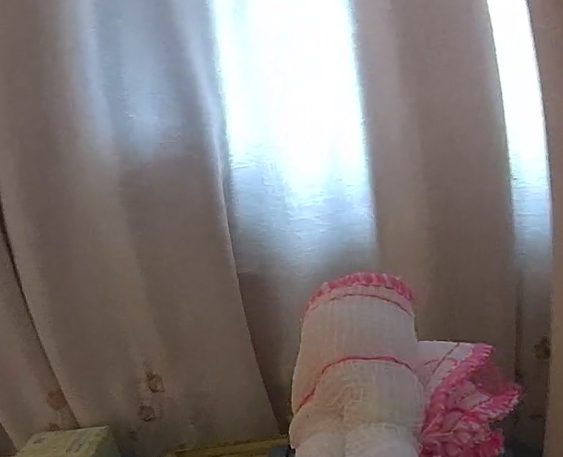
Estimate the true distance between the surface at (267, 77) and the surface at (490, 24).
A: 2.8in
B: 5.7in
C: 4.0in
B
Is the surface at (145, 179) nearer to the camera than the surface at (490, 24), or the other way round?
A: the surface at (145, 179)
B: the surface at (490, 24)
B
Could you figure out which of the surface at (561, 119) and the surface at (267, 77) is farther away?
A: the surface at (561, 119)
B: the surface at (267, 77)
B
